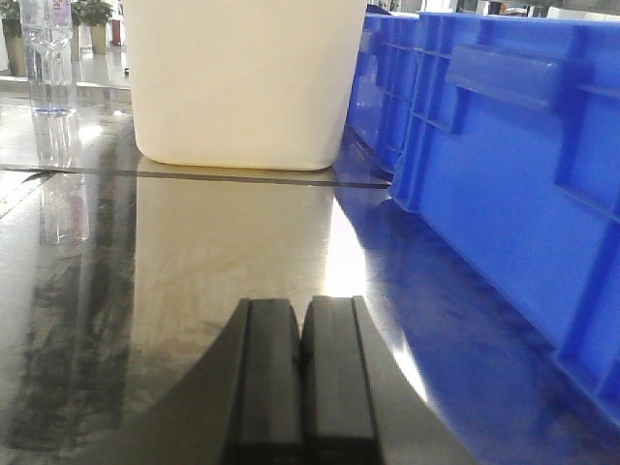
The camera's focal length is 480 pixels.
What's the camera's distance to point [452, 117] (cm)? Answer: About 34.5 cm
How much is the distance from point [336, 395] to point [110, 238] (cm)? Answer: About 29.9 cm
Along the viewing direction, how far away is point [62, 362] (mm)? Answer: About 224 mm
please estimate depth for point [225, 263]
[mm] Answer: About 326 mm
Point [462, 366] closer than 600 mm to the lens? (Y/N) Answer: Y
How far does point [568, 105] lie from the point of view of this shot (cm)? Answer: About 23.9 cm
